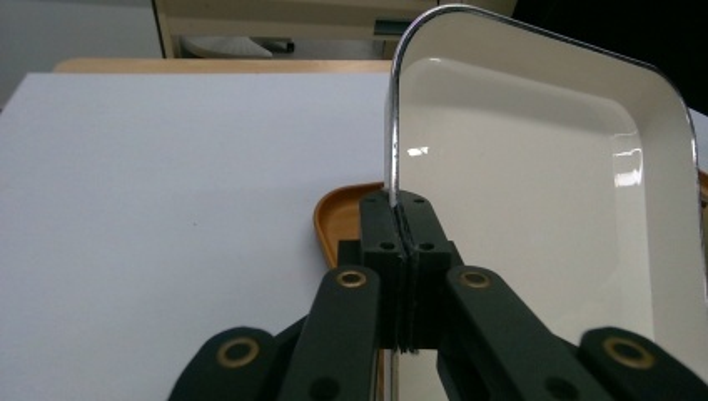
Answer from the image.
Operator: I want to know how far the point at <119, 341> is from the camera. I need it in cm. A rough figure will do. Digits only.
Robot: 16
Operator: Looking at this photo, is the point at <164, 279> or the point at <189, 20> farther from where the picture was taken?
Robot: point at <189, 20>
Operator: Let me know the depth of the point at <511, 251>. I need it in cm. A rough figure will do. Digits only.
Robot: 16
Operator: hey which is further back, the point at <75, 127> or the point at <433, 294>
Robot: point at <75, 127>
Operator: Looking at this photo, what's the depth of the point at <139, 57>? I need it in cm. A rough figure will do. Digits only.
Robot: 119
